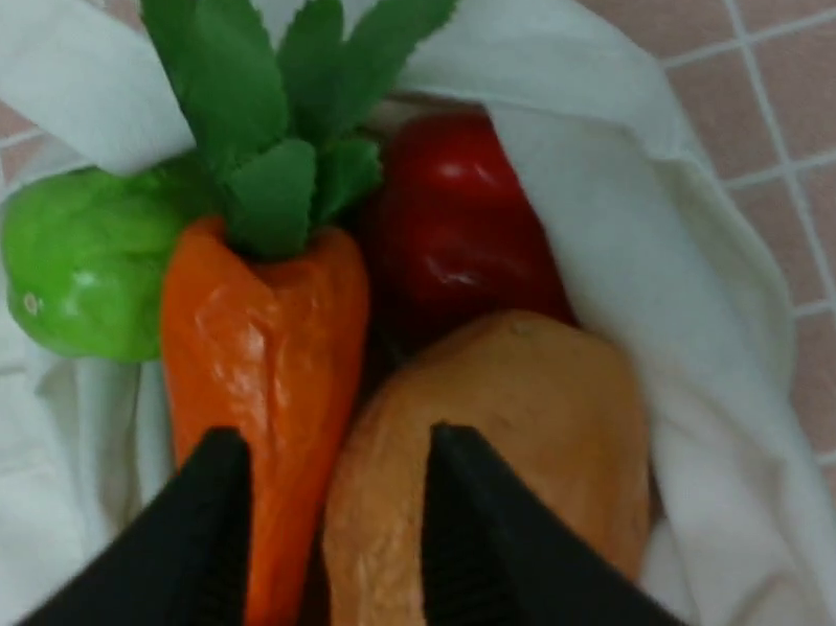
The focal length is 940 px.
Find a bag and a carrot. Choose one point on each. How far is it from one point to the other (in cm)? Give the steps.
Bag: at (55, 460), depth ~ 21.5 cm
Carrot: at (265, 321), depth ~ 16.3 cm
Gap across the image ~ 6.1 cm
Depth gap = 21.5 - 16.3 = 5.2 cm
Straight-line distance = sqrt(gap across the image**2 + depth gap**2) = sqrt(6.1**2 + 5.2**2) = 8.0 cm
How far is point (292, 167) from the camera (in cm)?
15.5
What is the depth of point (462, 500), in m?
0.094
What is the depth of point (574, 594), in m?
0.077
